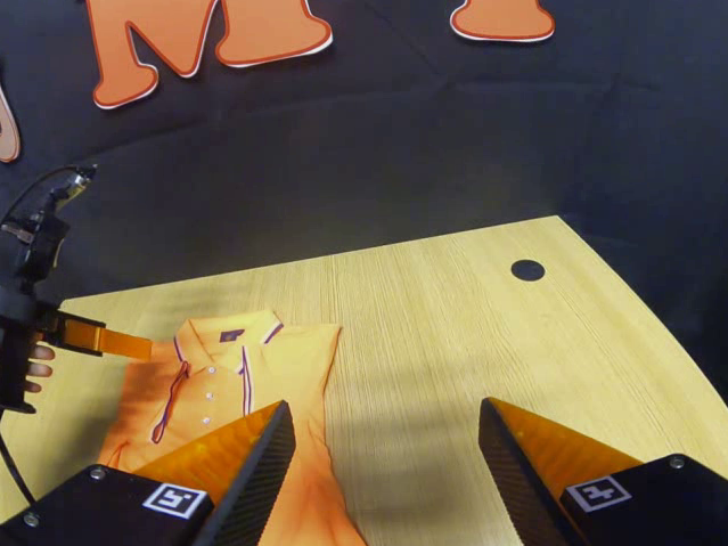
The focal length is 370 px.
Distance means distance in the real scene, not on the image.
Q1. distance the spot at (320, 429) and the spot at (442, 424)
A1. 129 millimetres

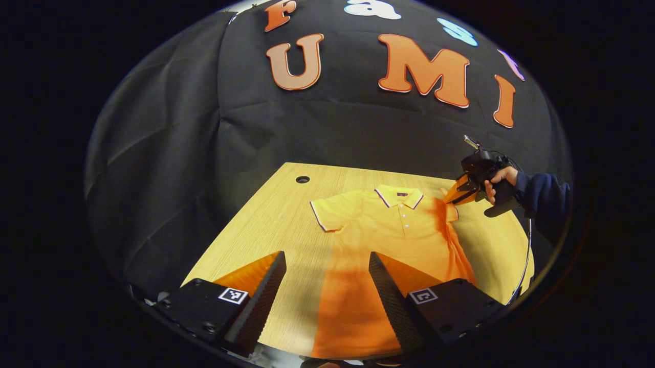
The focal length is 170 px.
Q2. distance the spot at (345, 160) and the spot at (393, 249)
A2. 494 millimetres

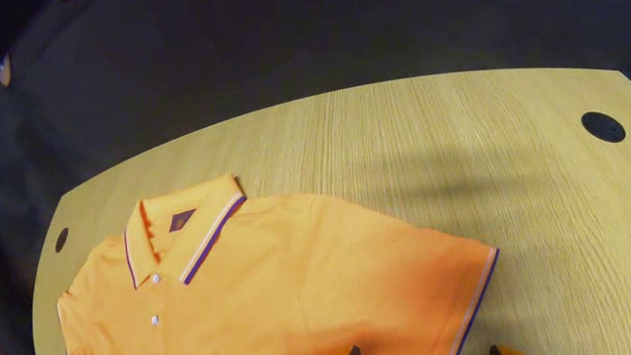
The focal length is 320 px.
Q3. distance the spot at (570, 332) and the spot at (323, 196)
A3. 222 millimetres

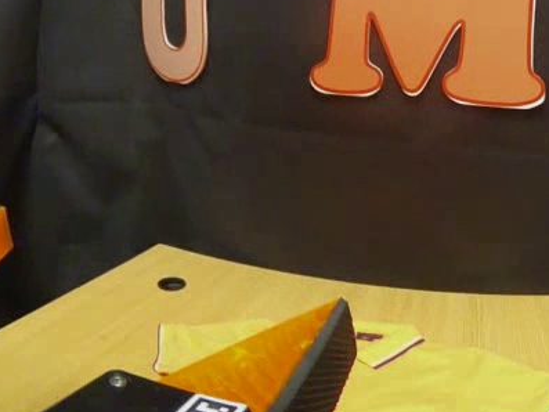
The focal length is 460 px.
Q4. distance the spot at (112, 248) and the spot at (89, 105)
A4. 350 millimetres

